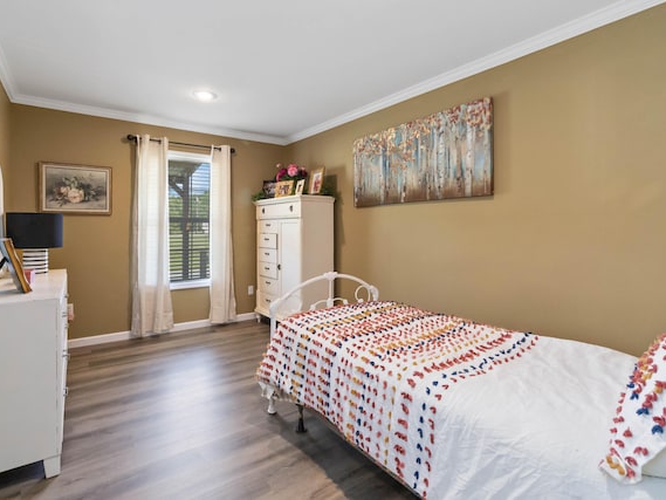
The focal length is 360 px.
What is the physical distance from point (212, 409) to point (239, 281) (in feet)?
7.83

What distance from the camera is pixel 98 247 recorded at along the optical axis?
3.79 m

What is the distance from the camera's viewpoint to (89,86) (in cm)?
311

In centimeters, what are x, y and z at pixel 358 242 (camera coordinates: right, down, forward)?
(28, -8, 393)

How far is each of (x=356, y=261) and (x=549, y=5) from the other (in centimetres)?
262

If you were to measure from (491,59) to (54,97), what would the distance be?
390 centimetres

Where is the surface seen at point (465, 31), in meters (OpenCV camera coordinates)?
(0.85, -1.41, 2.33)

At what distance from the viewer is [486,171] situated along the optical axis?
2690mm

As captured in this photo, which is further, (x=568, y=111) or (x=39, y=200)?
(x=39, y=200)

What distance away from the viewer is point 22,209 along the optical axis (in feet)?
11.1

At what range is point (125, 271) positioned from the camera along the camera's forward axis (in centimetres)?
395

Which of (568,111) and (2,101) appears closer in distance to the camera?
(568,111)

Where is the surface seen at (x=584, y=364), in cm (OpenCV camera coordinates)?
(112, 51, 162)

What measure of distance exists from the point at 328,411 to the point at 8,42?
3166mm

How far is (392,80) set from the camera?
3.08 m

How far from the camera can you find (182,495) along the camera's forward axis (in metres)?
1.67

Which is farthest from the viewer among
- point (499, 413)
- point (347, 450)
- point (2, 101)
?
point (2, 101)

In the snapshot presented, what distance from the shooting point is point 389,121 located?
3.50 meters

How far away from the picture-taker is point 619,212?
6.95 ft

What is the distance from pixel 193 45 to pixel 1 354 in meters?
2.14

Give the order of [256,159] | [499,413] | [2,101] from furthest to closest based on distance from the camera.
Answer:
[256,159], [2,101], [499,413]

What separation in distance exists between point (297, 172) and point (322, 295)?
57.8 inches

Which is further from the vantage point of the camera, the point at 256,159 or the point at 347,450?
the point at 256,159
